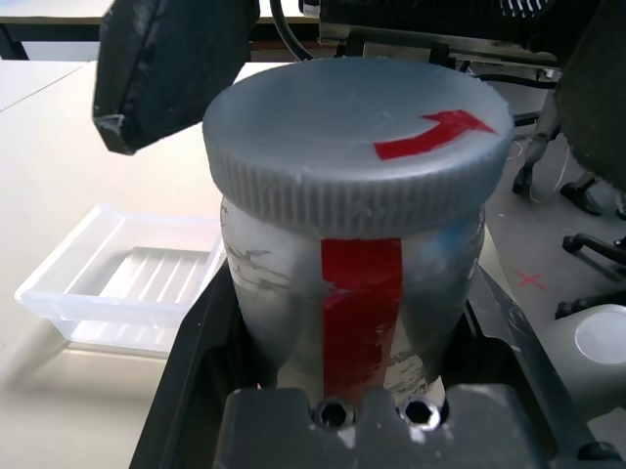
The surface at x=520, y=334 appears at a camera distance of 7.6 cm.
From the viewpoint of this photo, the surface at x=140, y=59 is 7.0 cm away.
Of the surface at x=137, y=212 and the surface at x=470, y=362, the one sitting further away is the surface at x=137, y=212.
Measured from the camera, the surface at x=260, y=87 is 7.6 cm away.
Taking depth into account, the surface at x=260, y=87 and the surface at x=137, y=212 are 29.6 cm apart.
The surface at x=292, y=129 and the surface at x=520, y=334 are 5.9 cm apart.
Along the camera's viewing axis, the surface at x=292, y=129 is 6.2 cm out.
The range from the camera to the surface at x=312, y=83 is 7.7 cm.
